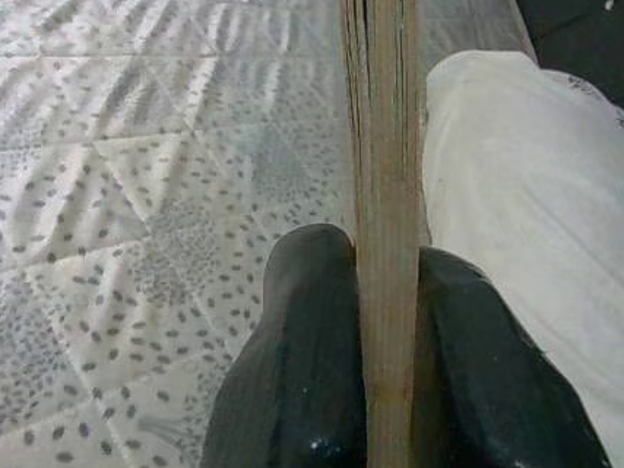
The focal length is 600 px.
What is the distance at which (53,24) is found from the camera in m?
0.563

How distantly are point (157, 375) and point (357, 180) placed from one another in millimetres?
364

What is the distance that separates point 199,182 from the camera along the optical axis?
53.5cm

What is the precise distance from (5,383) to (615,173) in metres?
0.555

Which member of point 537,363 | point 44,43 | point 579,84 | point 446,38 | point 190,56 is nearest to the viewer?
point 537,363

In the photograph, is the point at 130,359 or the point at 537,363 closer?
the point at 537,363

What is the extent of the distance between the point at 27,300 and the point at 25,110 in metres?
0.176

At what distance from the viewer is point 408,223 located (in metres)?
0.076

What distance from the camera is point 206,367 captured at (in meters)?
0.430

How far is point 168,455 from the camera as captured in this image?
381 millimetres

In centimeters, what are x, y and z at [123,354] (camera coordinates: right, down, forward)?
(-12.6, 8.1, 40.7)

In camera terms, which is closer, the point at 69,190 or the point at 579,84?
the point at 69,190

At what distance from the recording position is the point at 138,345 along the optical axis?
41.5cm

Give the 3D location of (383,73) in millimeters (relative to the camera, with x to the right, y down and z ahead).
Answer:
(9, -20, 75)

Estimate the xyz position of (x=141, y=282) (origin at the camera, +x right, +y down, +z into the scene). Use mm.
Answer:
(-125, 36, 446)

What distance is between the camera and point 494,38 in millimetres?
1108

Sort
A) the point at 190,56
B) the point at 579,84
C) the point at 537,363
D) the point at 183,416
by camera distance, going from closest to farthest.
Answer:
1. the point at 537,363
2. the point at 183,416
3. the point at 190,56
4. the point at 579,84

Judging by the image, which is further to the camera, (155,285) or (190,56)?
(190,56)

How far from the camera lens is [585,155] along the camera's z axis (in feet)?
1.938

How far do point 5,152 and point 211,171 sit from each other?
167 mm

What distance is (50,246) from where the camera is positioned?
42.9 centimetres

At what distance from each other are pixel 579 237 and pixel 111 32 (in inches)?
19.00

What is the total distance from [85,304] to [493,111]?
0.480 metres
